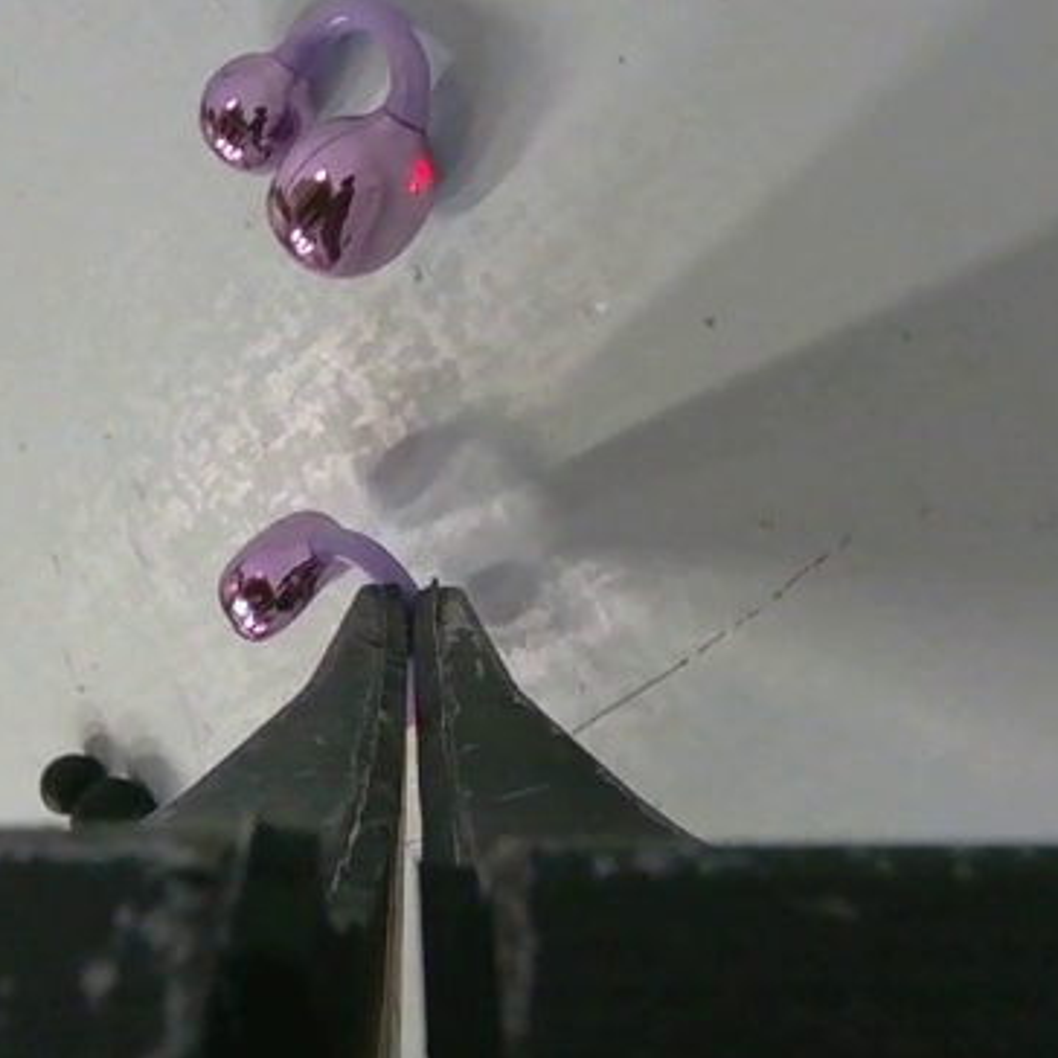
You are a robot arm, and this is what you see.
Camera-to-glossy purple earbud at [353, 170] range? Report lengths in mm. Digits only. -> 126
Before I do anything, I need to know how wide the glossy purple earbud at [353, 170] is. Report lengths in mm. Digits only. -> 19
